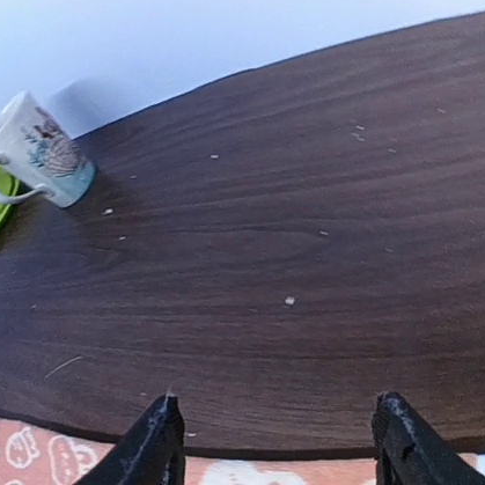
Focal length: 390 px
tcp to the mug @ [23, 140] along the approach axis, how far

12.2 inches

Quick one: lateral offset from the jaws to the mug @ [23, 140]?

11.1 inches left

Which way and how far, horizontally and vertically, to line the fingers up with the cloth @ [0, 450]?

10.4 inches left, 9.3 inches down

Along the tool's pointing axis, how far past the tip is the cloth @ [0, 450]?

3.3 inches

